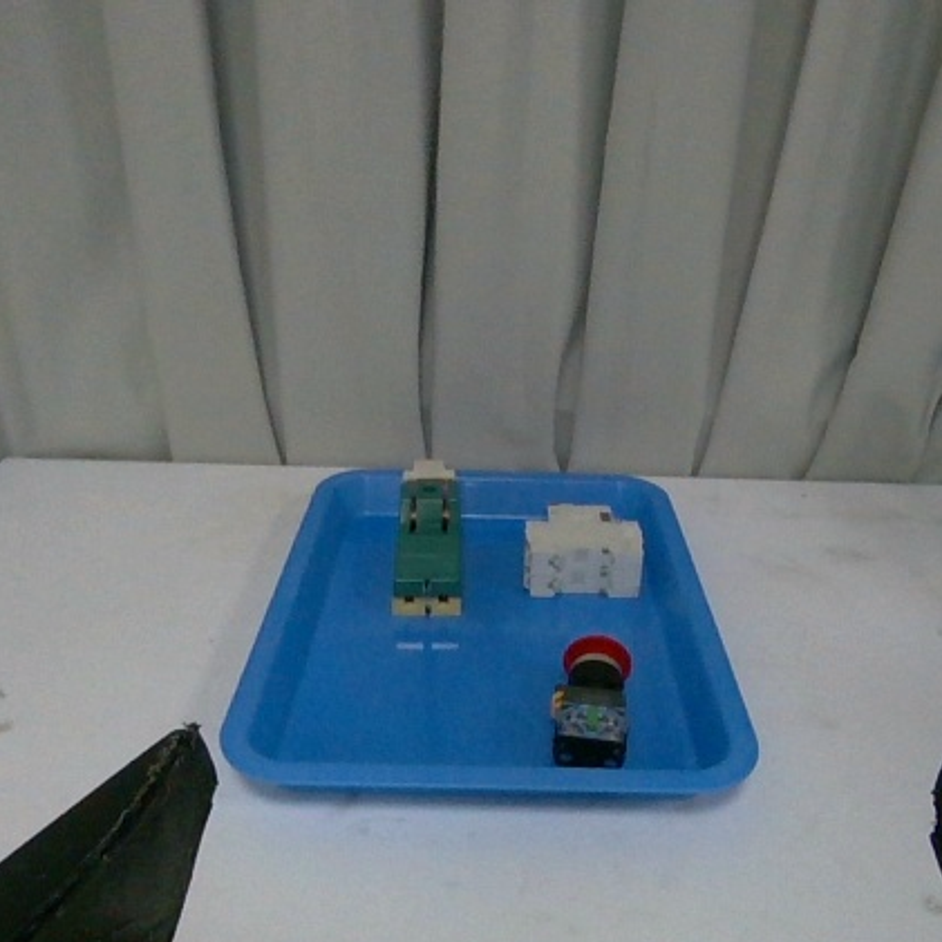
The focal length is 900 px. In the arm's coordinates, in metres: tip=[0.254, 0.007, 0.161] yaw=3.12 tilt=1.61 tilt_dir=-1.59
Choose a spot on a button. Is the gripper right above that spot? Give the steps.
Button: at (596, 692)
Where the gripper would land: below the picture
Gap right in the picture ≈ 0.057 m
Gap up in the picture ≈ 0.291 m
Picture right, in the arm's axes = (cos(yaw), sin(yaw)) = (cos(3.12), sin(3.12)) = (-1.000, 0.022)
Picture up, in the arm's axes = (-sin(yaw), cos(yaw)) = (-0.022, -1.000)
Move = gap right × picture right + gap up × picture up = 0.057 × (-1.000, 0.022) + 0.291 × (-0.022, -1.000) = (-0.063, -0.290) m
Target = tip + move = (0.254, 0.007) + (-0.063, -0.290) = (0.191, -0.283) m
Distance to move = √((-0.063)² + (-0.290)²) = 0.297 m
Lined up (within 0.02 m)? 0.297 ≥ 0.02, so no
